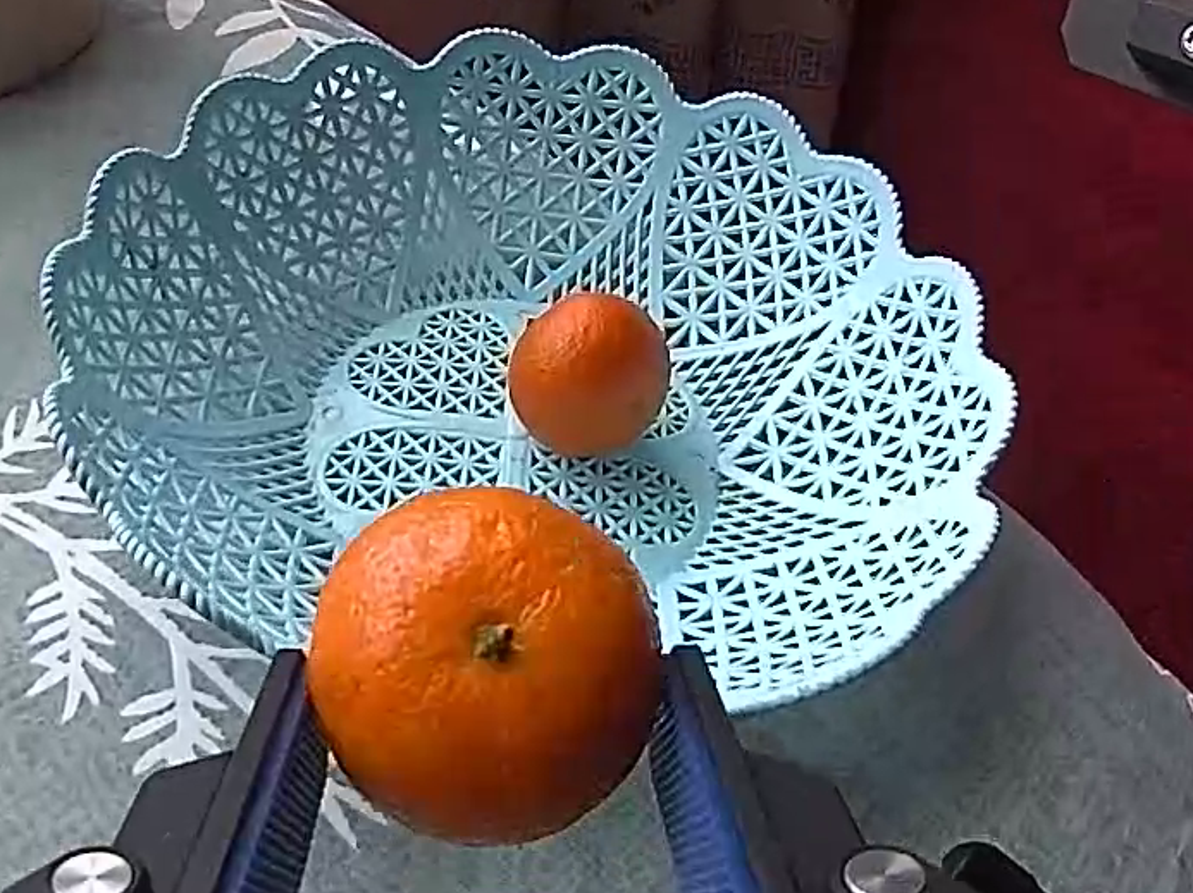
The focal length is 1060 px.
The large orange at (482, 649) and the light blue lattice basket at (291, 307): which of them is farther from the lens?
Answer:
The light blue lattice basket is the more distant one.
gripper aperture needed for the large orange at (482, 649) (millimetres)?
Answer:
Around 38mm, I'd say.
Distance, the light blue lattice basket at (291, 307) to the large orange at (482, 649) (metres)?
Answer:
About 0.186m, straight-line.
